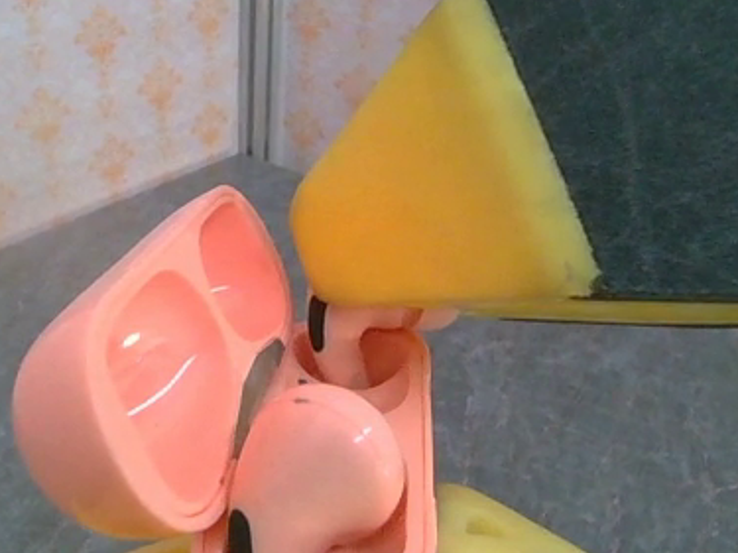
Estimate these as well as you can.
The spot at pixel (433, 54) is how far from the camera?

3.2 inches

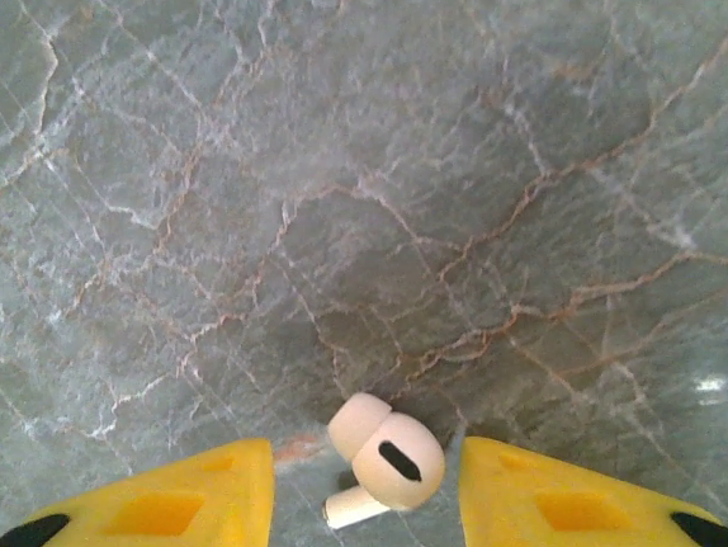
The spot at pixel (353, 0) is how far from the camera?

3.0 inches

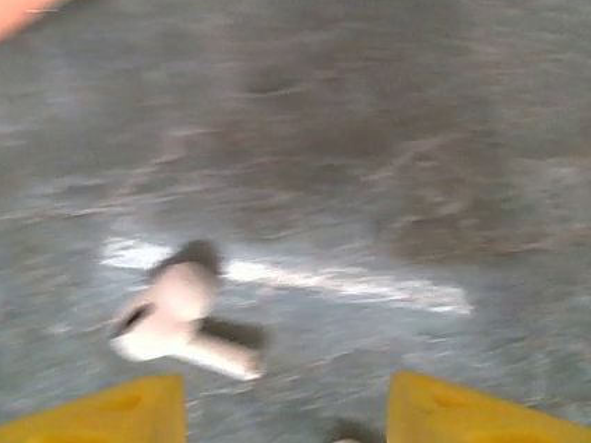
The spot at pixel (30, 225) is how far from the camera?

4.9 inches

